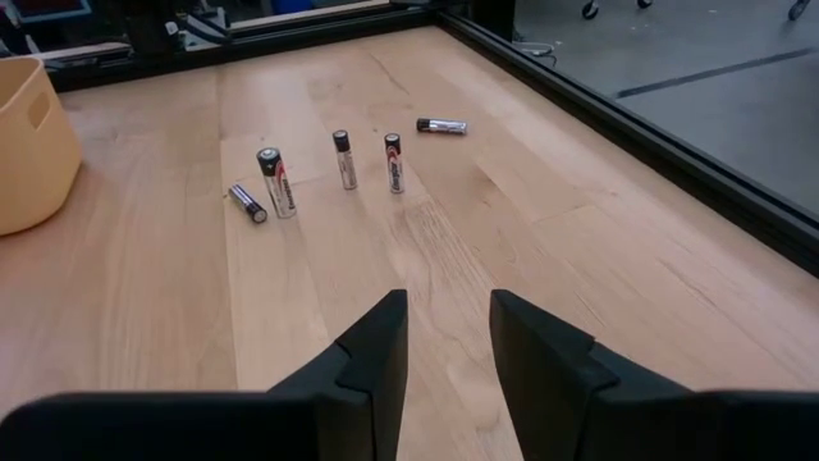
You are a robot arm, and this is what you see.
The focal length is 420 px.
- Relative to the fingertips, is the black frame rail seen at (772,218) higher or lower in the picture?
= higher
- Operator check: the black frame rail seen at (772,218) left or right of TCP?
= right
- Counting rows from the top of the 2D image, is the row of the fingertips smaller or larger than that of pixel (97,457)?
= smaller
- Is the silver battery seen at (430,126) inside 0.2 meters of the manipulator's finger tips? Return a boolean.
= false
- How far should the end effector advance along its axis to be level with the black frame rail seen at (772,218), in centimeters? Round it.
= 13
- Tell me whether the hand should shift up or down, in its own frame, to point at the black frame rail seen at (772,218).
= down
